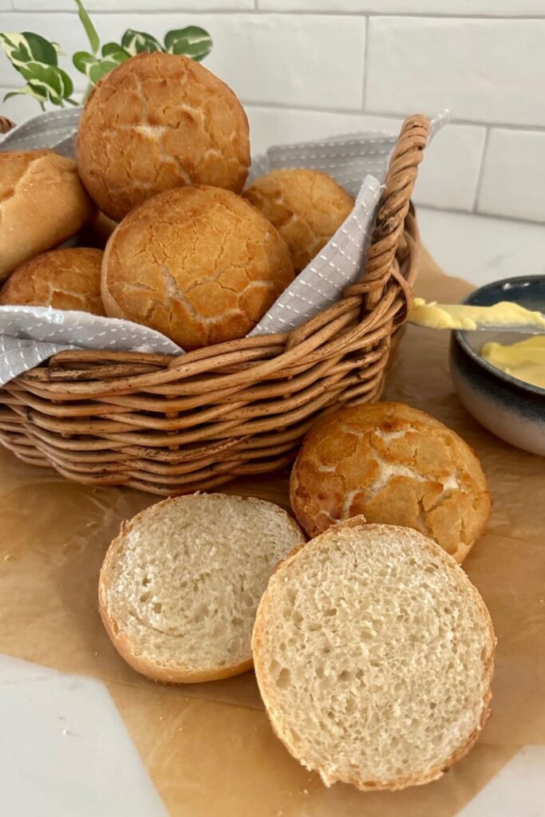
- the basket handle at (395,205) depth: 16.9 inches
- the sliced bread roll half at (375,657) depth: 14.8 inches
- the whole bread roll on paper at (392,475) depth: 16.9 inches
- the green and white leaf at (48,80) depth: 27.1 inches
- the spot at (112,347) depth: 16.5 inches
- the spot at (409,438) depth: 17.4 inches
